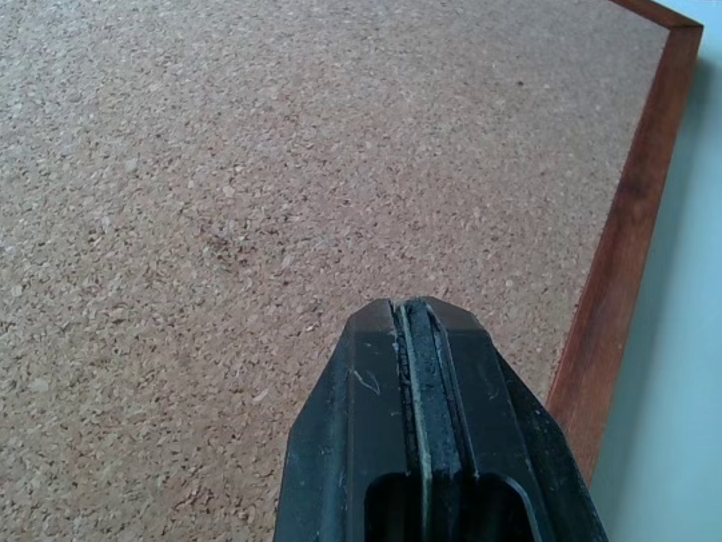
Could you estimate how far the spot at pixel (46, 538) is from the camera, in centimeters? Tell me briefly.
The range from the camera to the spot at pixel (46, 538) is 11.5 centimeters.
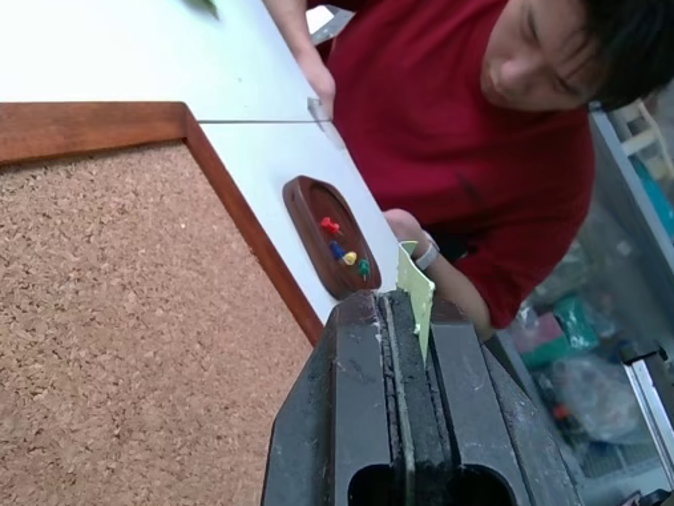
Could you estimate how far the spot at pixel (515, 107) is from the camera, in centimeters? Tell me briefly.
The range from the camera to the spot at pixel (515, 107) is 70.1 centimeters.
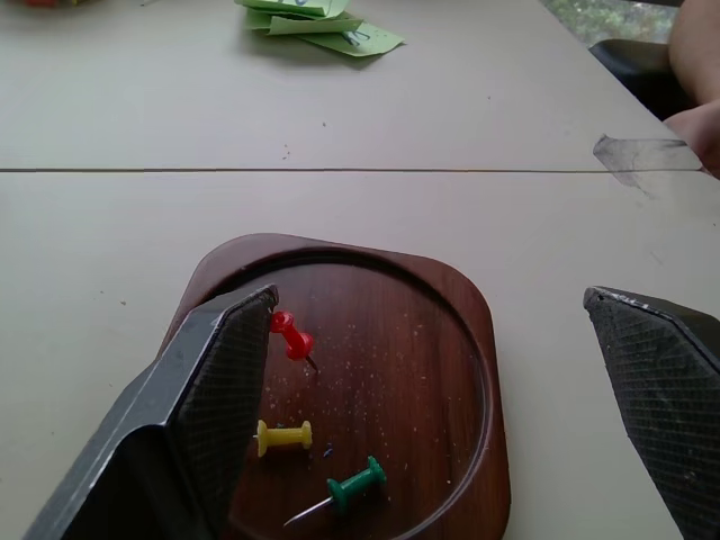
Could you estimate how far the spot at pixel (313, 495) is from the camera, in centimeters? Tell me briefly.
The range from the camera to the spot at pixel (313, 495) is 12.0 centimeters.
